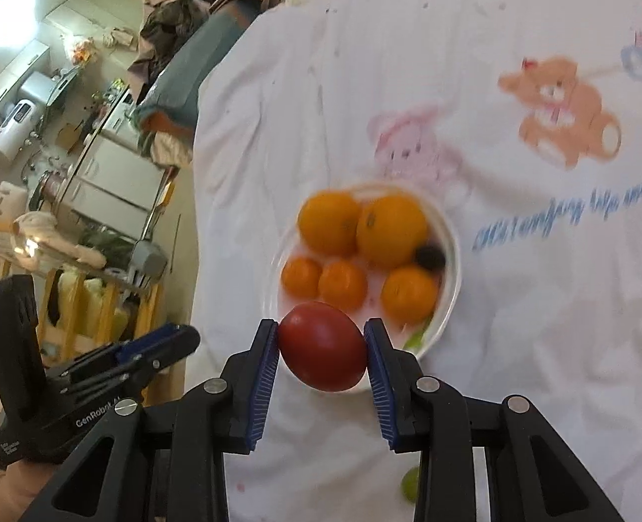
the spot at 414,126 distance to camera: 29.2 cm.
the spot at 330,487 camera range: 21.5 cm.
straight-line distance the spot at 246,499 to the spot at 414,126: 42.9 cm.
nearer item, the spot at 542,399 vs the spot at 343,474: The spot at 542,399.
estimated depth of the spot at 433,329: 20.9 cm.
